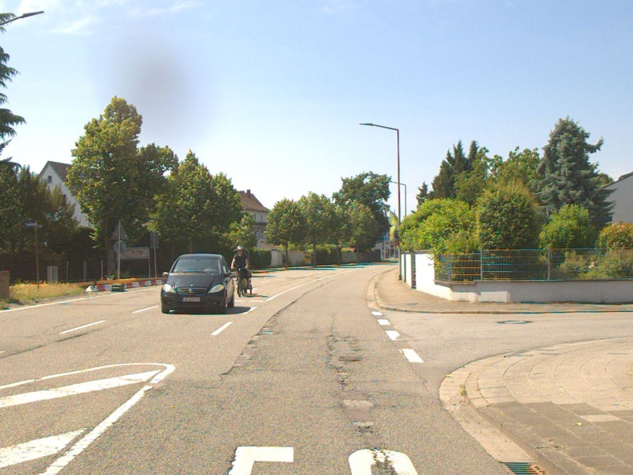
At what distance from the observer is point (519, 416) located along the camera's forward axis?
7.67m

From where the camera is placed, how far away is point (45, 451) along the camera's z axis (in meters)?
6.44

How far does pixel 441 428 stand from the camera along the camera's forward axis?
7.49 m

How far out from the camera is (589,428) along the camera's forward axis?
23.1 ft

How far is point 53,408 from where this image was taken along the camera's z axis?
8267 millimetres

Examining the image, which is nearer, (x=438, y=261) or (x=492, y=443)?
(x=492, y=443)

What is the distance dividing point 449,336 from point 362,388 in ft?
19.2

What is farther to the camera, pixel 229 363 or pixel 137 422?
pixel 229 363

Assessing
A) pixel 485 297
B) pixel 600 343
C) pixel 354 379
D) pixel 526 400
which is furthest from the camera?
pixel 485 297

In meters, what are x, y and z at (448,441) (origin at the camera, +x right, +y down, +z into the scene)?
(1.14, 1.68, 6.98)

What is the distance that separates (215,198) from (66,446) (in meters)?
55.8

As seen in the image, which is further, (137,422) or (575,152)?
(575,152)

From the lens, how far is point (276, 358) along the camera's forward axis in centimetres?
1214

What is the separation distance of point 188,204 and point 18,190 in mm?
21233

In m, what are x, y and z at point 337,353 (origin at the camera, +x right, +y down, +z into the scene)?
(0.33, 1.77, 12.92)

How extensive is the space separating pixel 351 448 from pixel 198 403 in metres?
2.46

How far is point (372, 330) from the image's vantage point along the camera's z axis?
1655 centimetres

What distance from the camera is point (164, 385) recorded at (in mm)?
9808

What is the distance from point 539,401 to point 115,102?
47921mm

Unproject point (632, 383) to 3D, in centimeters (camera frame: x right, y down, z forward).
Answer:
(355, 156, 912)

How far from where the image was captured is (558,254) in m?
25.8

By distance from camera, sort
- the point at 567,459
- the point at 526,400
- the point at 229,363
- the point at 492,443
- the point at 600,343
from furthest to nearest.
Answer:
the point at 600,343 → the point at 229,363 → the point at 526,400 → the point at 492,443 → the point at 567,459

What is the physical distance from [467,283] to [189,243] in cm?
4197
